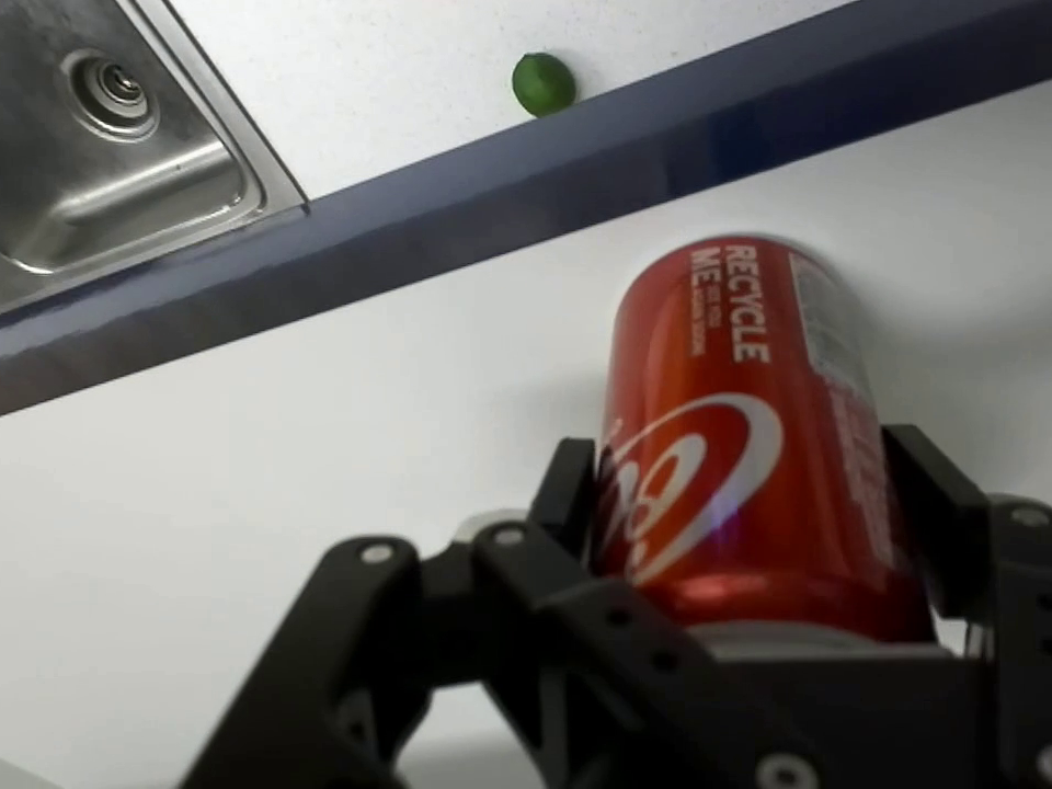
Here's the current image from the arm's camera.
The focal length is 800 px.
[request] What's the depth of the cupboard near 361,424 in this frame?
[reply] 22.6 cm.
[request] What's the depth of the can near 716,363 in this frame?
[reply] 14.9 cm.
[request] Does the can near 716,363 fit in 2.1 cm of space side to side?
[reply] Nope.
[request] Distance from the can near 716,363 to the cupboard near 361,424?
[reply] 11.8 cm.
